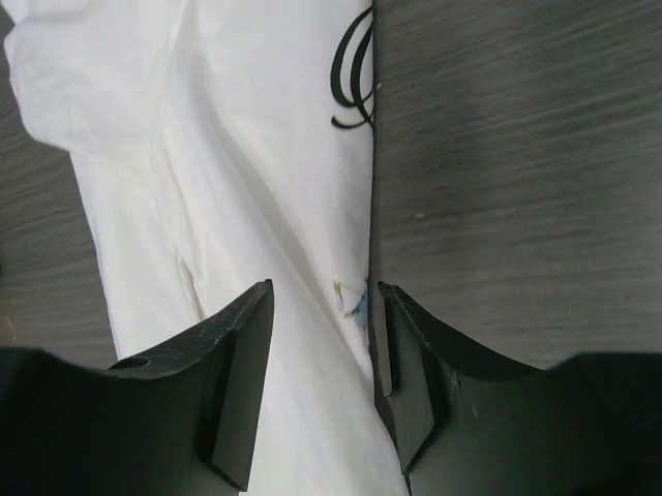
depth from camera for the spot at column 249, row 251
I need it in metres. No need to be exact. roughly 0.23 metres
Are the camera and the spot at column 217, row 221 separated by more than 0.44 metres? no
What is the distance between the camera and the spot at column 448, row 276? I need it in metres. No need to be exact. roughly 0.19 metres
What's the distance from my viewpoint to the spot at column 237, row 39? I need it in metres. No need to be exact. roughly 0.21 metres
